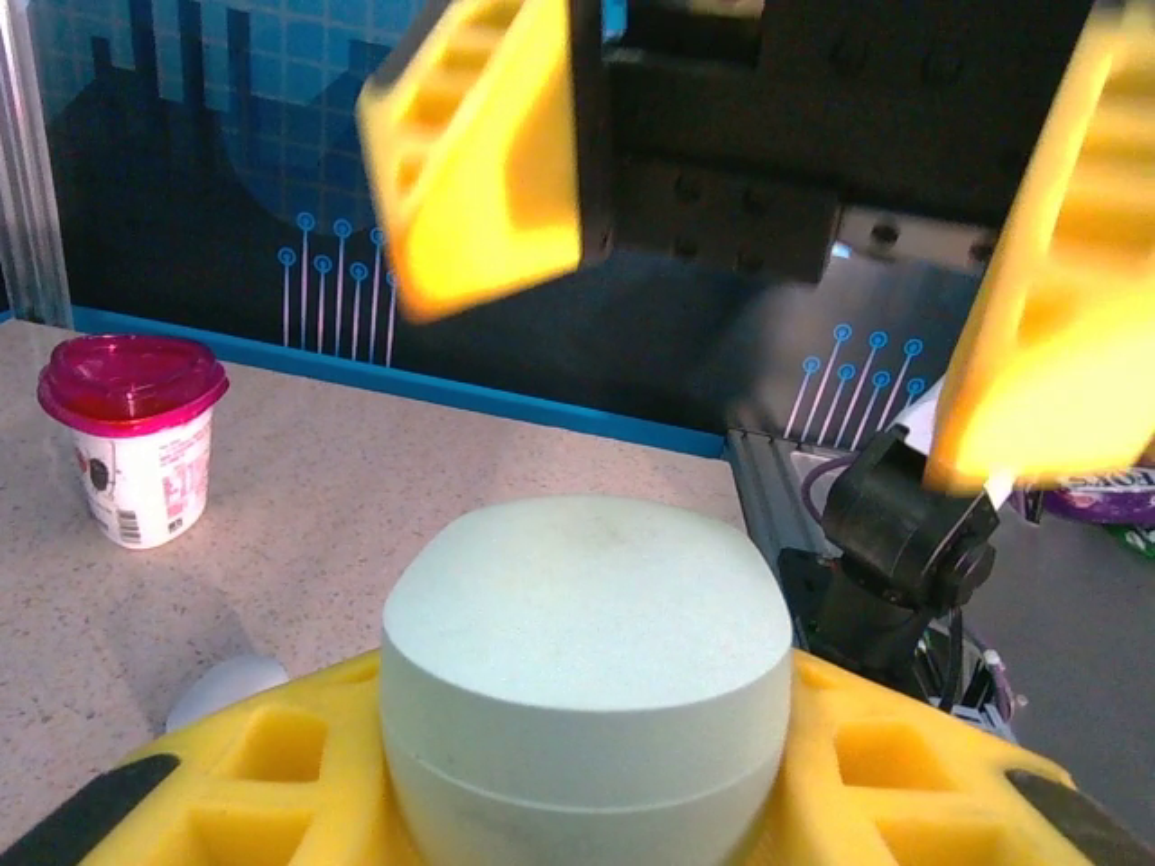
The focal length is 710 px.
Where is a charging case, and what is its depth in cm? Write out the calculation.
Position in the image: (587, 659)
Endpoints: (381, 680), (789, 680)
Apparent span = 789 − 381 = 408 px
True span ≈ 3.4 cm
Distance from the camera = focal length × true span ÷ apparent span = 710 × 3.4 ÷ 408 = 5.9 cm
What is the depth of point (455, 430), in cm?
63.1
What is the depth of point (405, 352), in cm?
72.9
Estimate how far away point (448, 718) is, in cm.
5.3
